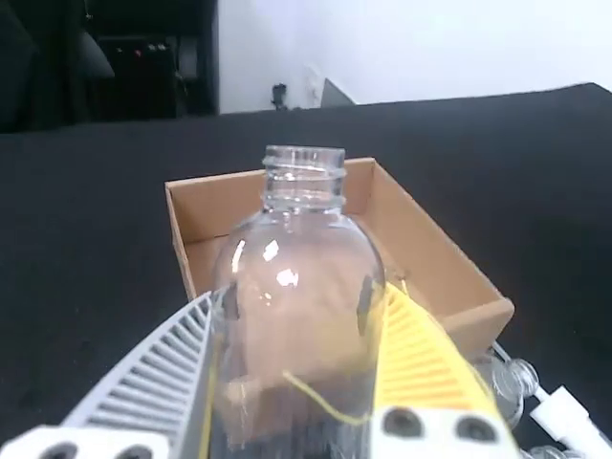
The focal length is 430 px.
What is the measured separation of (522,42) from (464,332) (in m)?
0.722

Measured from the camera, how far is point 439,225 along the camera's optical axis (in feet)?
1.258

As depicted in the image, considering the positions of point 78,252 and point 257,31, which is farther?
point 257,31

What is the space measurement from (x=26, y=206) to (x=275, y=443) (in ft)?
1.099

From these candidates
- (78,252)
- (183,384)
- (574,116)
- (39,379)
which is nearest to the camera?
(183,384)

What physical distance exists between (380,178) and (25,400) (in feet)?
0.888

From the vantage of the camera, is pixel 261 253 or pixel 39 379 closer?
pixel 261 253

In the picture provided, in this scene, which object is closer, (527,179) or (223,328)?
(223,328)

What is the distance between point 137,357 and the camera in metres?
0.096

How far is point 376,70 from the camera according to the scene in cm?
119.4

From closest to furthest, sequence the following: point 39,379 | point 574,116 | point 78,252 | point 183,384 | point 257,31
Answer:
1. point 183,384
2. point 39,379
3. point 78,252
4. point 574,116
5. point 257,31

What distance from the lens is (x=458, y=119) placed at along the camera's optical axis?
0.572 metres

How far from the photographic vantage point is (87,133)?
17.90 inches

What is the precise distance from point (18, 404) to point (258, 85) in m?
1.613

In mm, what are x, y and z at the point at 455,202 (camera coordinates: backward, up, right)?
(-414, 21, 152)

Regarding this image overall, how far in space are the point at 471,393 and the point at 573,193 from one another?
0.443m

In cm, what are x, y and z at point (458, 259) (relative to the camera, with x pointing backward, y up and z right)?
(-27.1, -2.2, 10.2)

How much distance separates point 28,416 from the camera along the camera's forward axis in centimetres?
22.2

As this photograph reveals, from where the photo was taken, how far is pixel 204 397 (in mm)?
97

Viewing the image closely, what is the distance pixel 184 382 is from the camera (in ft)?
0.306

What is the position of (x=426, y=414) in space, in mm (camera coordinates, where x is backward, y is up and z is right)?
(-78, -34, 23)

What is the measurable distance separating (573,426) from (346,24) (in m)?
1.255

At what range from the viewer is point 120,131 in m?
0.464
